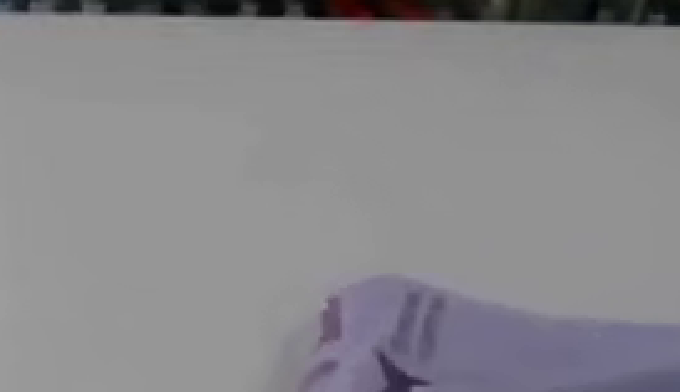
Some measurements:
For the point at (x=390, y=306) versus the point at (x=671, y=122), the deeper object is the point at (x=671, y=122).
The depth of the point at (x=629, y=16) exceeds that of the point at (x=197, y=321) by 747 mm.
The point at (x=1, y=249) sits 320 mm from the camera.
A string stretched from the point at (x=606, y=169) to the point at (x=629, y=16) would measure 702 mm.
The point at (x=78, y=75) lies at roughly 466 mm from the camera.
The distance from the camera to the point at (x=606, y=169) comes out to 409 mm.
